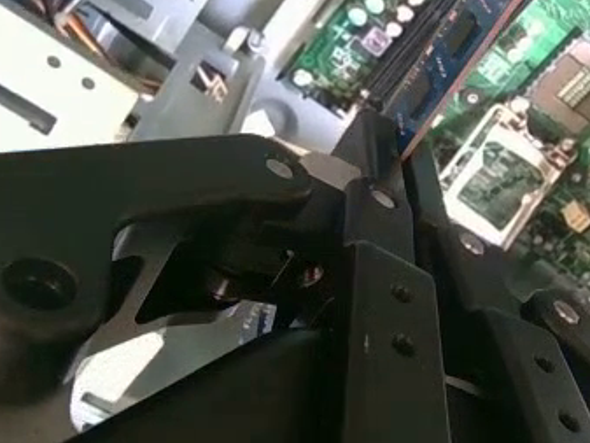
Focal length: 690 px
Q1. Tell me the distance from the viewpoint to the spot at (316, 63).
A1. 33.4 cm

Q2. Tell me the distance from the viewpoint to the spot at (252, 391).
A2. 7.7 cm

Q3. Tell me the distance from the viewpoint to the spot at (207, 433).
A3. 7.0 cm

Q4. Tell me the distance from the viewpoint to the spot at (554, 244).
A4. 37.8 cm

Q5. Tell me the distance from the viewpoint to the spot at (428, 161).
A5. 14.3 cm

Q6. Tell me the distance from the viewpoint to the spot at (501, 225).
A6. 36.1 cm

